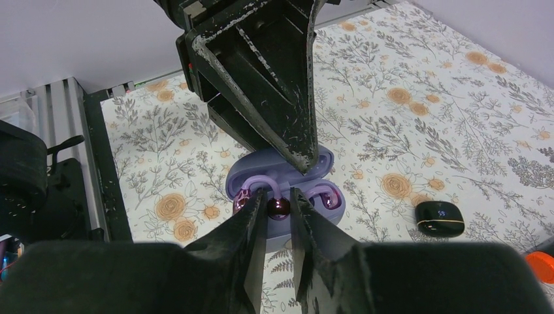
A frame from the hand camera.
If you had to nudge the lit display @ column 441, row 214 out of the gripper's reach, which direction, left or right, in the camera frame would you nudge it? right
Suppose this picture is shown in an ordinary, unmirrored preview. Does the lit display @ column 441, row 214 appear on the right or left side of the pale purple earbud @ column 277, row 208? right
